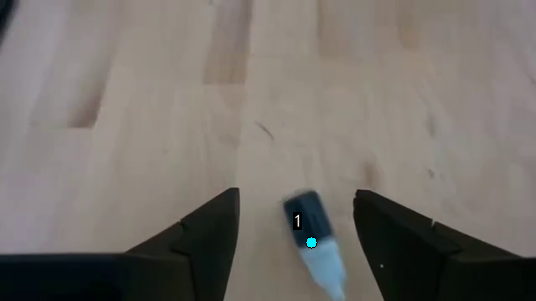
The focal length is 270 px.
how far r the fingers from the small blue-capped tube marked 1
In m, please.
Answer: 0.033 m
